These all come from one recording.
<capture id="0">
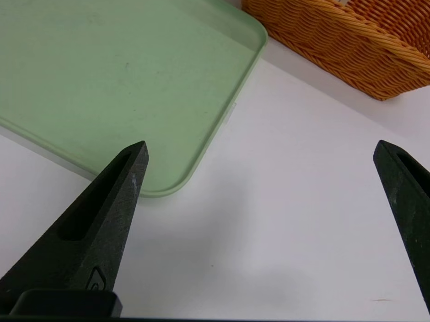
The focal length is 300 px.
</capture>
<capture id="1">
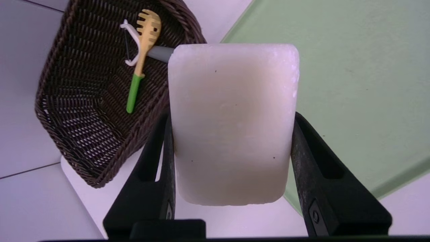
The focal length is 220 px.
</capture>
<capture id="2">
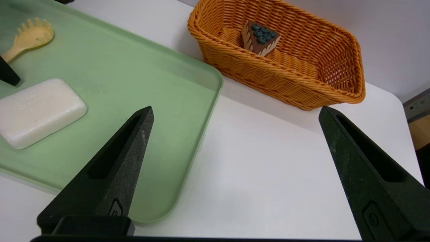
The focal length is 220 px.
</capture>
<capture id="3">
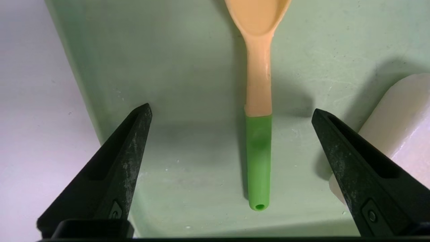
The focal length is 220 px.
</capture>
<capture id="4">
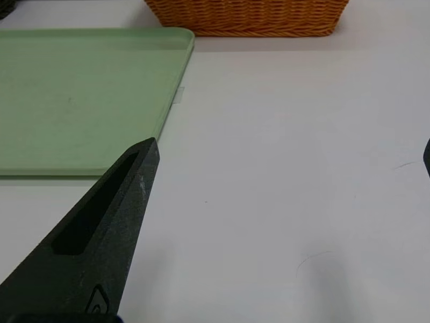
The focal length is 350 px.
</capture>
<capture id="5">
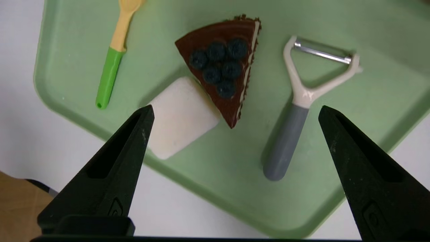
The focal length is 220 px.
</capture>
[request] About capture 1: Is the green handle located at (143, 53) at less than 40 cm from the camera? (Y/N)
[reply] Y.
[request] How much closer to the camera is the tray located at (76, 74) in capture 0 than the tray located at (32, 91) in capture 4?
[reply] 11.3 cm.
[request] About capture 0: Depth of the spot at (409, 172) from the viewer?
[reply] 9.3 cm.
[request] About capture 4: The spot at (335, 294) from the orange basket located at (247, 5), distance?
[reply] 34.7 cm.
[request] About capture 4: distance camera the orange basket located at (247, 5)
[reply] 41.4 cm.
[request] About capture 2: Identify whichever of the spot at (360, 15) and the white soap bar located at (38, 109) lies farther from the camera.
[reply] The spot at (360, 15).
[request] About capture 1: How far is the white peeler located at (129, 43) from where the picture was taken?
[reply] 36.3 cm.
